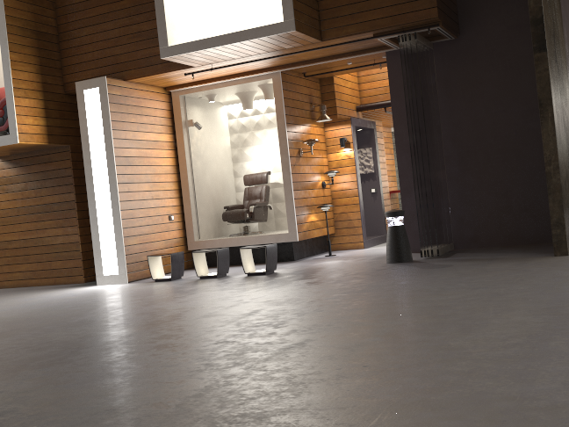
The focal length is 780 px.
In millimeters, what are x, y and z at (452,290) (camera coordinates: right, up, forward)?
(1490, -682, 6930)

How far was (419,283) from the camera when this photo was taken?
7719 mm

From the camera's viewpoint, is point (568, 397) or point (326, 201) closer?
point (568, 397)

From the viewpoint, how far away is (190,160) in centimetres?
1311

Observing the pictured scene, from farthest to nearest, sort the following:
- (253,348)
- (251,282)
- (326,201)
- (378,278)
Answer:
(326,201), (251,282), (378,278), (253,348)

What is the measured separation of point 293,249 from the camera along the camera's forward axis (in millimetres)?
12502

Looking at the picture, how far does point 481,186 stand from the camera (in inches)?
441

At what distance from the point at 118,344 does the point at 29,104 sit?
6878mm

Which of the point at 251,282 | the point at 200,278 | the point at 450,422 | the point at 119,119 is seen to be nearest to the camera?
the point at 450,422

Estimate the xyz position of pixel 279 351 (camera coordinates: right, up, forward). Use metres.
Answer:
(-0.03, -0.86, 4.89)

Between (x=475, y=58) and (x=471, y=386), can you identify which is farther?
(x=475, y=58)

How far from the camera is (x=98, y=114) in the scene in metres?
11.5

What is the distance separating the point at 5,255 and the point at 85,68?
3482 millimetres

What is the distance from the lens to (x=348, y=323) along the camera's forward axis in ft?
18.6

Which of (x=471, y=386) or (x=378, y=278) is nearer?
(x=471, y=386)

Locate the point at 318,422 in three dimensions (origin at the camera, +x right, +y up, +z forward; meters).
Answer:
(0.14, -0.86, 3.23)

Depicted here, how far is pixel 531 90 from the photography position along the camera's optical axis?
428 inches

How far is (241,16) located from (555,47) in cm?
461

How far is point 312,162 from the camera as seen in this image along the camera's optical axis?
516 inches

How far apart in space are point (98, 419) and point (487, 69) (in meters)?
8.87

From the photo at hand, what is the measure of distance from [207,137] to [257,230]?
6.49 feet

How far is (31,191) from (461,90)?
23.1ft

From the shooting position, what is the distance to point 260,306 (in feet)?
23.7
